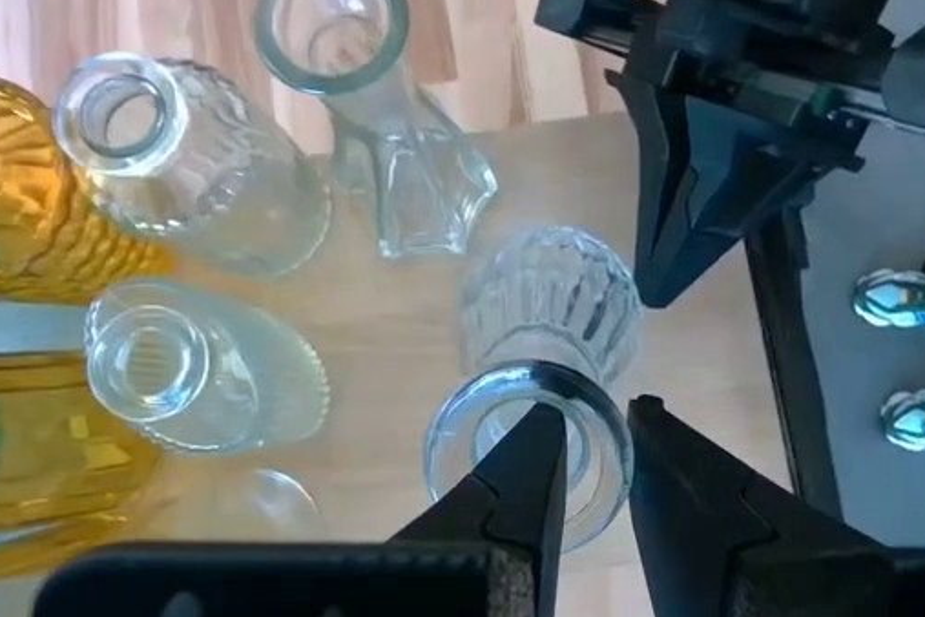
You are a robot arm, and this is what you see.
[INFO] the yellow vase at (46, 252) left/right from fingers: 17 centimeters left
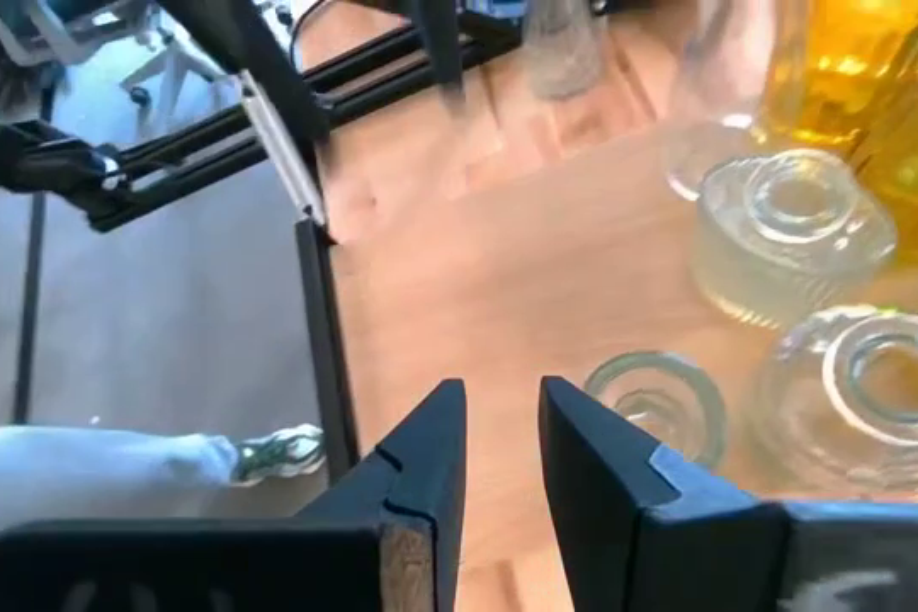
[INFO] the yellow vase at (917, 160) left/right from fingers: 16 centimeters right
